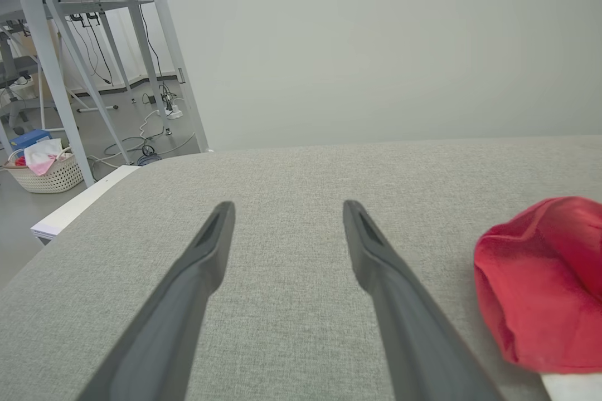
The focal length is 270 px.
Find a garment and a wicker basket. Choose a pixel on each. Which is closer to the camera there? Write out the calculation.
Garment: pixel (550, 278), depth: about 16.6 cm
Wicker basket: pixel (53, 180), depth: about 117.6 cm
Depths: 16.6 < 117.6
Closer to the camera: garment
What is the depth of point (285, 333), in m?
0.190
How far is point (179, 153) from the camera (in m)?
1.423
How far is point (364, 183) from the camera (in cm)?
31.7
